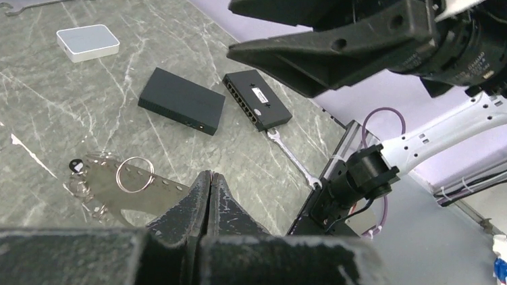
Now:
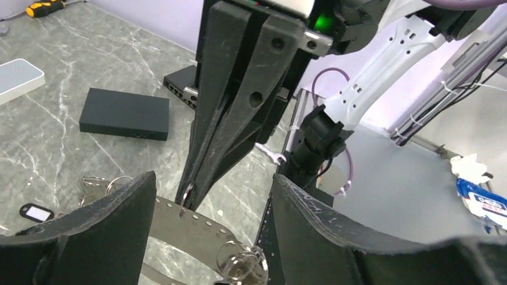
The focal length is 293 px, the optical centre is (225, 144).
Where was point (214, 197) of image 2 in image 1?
[244, 202]
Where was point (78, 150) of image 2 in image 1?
[132, 123]
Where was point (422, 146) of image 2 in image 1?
[466, 214]
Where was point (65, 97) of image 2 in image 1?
[131, 70]
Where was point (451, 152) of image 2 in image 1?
[496, 228]
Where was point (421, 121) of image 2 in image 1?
[473, 187]
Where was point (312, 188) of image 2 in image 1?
[342, 223]
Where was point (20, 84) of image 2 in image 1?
[97, 48]
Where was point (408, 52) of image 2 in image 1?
[489, 117]
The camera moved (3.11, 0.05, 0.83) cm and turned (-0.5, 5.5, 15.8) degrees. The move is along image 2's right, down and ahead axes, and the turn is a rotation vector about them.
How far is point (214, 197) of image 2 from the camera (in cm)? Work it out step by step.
Same point in image 1: (244, 202)
Lens distortion: small
Corrected for the turn = (244, 202) rotated by (0.5, -5.5, -15.8) degrees = (231, 196)
Parallax in x = 231 - 214 = 17 px
Pixels from centre = 231 - 225 = 6 px
Depth = (focal length × move right - pixels from centre × move ahead) / parallax = (293 × 3.11 - 6 × 0.83) / 17 = (911.23 - 4.98) / 17 = 906.25 / 17 = 53.3 cm
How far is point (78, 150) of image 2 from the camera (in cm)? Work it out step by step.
Same point in image 1: (132, 123)
Lens distortion: small
Corrected for the turn = (132, 123) rotated by (0.5, -5.5, -15.8) degrees = (98, 151)
Parallax in x = 98 - 78 = 20 px
Pixels from centre = 98 - 225 = -127 px
Depth = (focal length × move right - pixels from centre × move ahead) / parallax = (293 × 3.11 - (-127) × 0.83) / 20 = (911.23 - (-105.41)) / 20 = 1016.64 / 20 = 50.8 cm
